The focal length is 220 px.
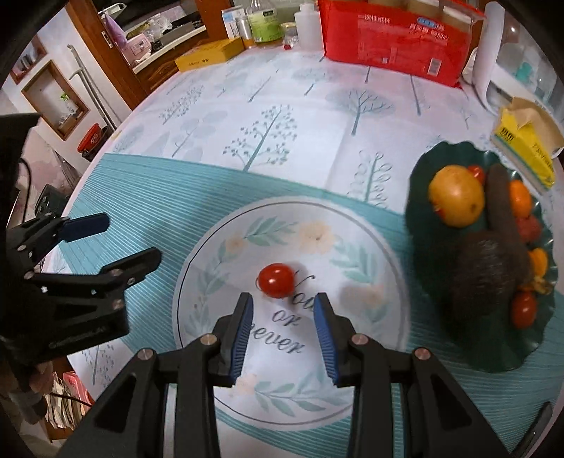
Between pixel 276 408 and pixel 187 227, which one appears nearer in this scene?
pixel 276 408

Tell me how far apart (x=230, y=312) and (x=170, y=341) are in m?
0.069

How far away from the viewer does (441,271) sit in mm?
131

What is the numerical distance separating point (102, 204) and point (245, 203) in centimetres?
26.5

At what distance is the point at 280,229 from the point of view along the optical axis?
18.6 cm

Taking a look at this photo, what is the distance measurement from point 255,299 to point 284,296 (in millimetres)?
28

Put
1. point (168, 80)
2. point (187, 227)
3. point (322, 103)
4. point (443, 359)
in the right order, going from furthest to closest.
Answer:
point (168, 80)
point (322, 103)
point (187, 227)
point (443, 359)

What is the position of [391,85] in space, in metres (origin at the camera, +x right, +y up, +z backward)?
(0.179, 0.257, -0.250)

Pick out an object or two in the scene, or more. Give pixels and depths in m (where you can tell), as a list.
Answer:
- white floral plate (212, 254): 0.187 m
- dark green leaf-shaped dish (423, 176): 0.156 m
- large yellow-orange fruit (457, 196): 0.121 m
- worktop (282, 134): 0.230 m
- dark rough-skinned fruit (490, 271)
- small red tomato (276, 284): 0.147 m

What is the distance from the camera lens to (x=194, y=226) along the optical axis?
0.202 m

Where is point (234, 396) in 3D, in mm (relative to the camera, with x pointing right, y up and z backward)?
(-39, -124, -139)

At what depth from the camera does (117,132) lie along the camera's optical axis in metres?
0.355

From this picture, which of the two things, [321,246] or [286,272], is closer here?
[286,272]

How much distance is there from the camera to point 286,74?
296 mm

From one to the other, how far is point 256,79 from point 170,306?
0.378 m

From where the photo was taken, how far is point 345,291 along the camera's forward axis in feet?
0.515

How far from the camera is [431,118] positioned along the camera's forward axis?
8.37 inches

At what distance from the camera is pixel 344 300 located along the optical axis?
0.155 meters
